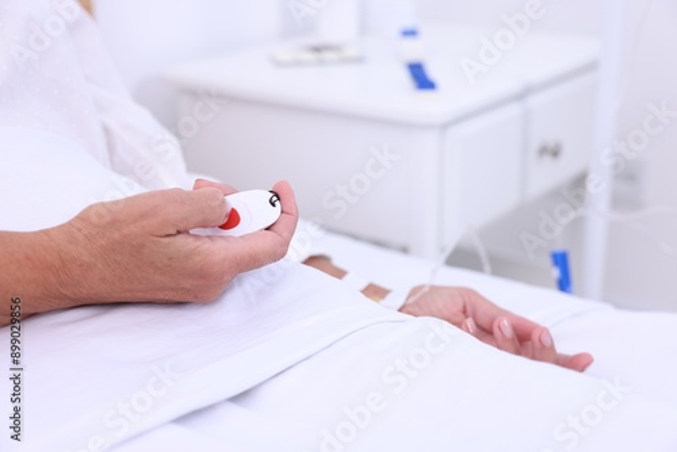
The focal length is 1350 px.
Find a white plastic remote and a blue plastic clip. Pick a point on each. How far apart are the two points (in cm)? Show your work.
White plastic remote: pixel (247, 214), depth: about 109.4 cm
Blue plastic clip: pixel (562, 271), depth: about 140.8 cm
Gap in the image plane: about 31.2 cm
Depth gap = 140.8 - 109.4 = 31.4 cm
Distance = sqrt(gap in the image plane^2 + depth gap^2) = sqrt(31.2^2 + 31.4^2) = 44.3 cm
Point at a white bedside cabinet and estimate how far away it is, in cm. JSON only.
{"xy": [398, 131], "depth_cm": 151.8}
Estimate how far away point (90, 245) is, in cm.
105.1
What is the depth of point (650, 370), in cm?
116.1
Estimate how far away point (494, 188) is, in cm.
161.2
